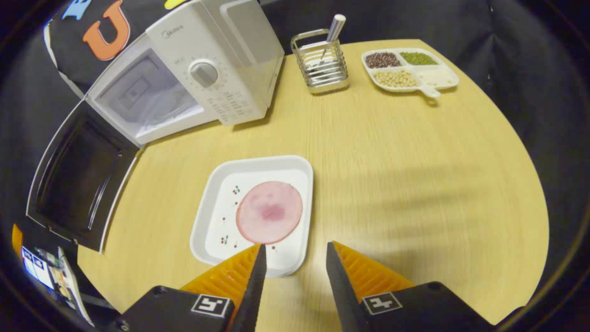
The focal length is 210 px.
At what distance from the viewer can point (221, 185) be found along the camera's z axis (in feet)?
0.90

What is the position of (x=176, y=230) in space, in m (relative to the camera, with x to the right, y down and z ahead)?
(-0.182, 0.113, 0.260)

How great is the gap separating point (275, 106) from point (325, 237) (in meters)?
0.27

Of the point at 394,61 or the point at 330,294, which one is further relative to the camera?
the point at 394,61

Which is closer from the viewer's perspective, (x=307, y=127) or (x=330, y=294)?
(x=330, y=294)

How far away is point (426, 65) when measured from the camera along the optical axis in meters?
0.27

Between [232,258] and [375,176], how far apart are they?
0.17m

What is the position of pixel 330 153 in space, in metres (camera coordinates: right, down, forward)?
(0.046, -0.019, 0.255)

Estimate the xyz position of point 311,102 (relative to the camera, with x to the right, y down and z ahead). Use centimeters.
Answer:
(2.8, -12.3, 32.9)

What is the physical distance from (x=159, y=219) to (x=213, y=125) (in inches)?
9.33

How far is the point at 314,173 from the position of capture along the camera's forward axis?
24.6cm

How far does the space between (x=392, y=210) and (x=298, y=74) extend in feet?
1.19

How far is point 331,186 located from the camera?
228 mm

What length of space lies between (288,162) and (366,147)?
9.9 cm

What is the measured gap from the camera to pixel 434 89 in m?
0.24

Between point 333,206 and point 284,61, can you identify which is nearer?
point 333,206

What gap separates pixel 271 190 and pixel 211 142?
0.19 metres

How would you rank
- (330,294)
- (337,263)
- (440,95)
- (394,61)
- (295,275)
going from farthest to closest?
(394,61)
(440,95)
(295,275)
(330,294)
(337,263)

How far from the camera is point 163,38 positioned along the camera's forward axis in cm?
16.9

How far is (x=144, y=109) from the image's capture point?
0.42 m

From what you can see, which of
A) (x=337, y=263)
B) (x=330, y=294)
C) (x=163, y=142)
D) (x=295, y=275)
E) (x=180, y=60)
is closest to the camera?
(x=337, y=263)

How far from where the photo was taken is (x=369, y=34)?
1.597 feet

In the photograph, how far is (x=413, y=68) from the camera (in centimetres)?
27.5
